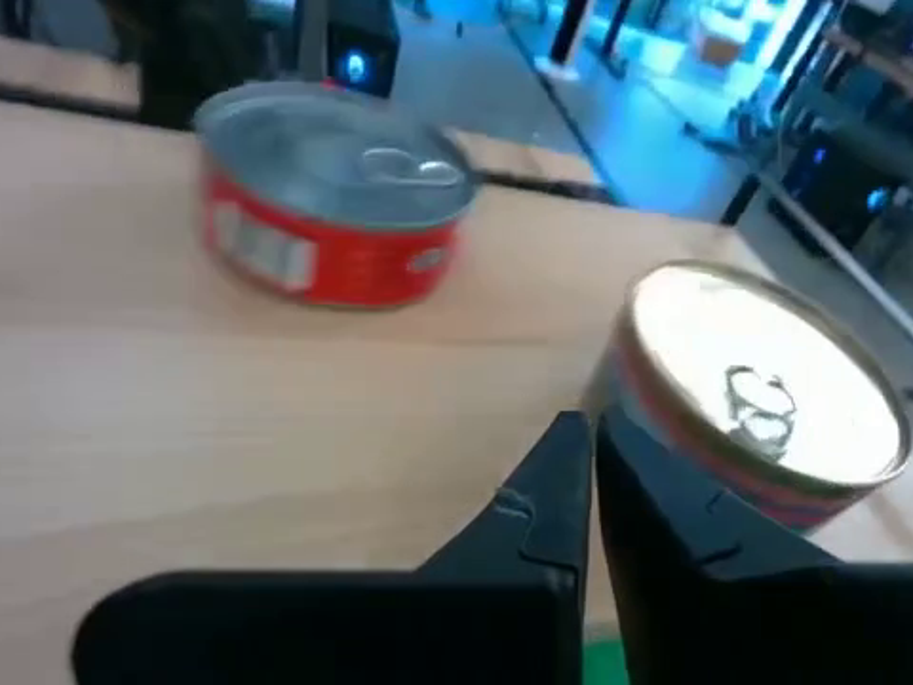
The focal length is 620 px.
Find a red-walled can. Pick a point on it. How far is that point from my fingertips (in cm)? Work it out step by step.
Where the fingertips would meet: pixel (603, 444), depth ≈ 10.9 cm
Red-walled can: pixel (330, 217), depth ≈ 16.6 cm
Forward = object depth − fingertip depth = 16.6 − 10.9 = 5.7 cm
Right of the fingertips ≈ -6.8 cm
Down from the fingertips ≈ -5.1 cm
Total distance = √(forward² + right² + down²) = √(5.7² + (-6.8)² + (-5.1)²) = 10.2 cm
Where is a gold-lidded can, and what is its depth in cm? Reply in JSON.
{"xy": [759, 411], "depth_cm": 15.4}
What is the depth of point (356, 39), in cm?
181.7
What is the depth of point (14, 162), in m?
0.186
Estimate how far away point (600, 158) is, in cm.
294.7
